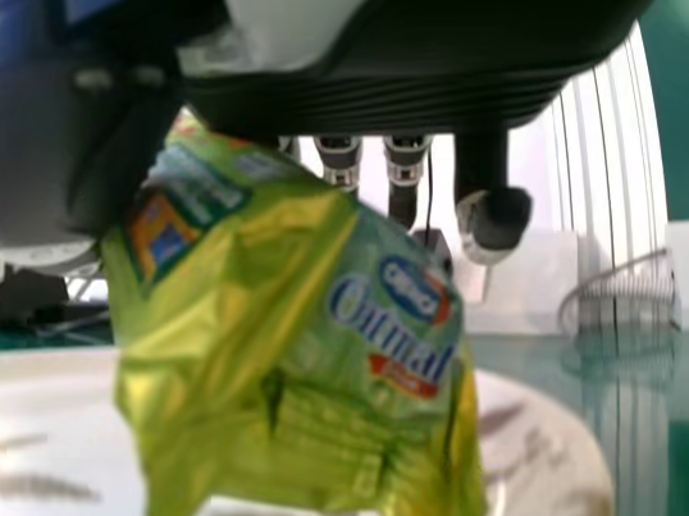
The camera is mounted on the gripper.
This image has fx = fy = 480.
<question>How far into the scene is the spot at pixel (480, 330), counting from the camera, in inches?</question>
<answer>17in.</answer>
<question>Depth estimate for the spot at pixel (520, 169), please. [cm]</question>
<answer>51cm.</answer>
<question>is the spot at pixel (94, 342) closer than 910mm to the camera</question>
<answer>Yep.</answer>
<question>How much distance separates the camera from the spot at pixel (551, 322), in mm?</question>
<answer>391mm.</answer>
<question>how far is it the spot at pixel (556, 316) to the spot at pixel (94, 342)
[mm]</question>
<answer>482mm.</answer>
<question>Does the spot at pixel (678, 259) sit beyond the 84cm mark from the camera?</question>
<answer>Nope.</answer>
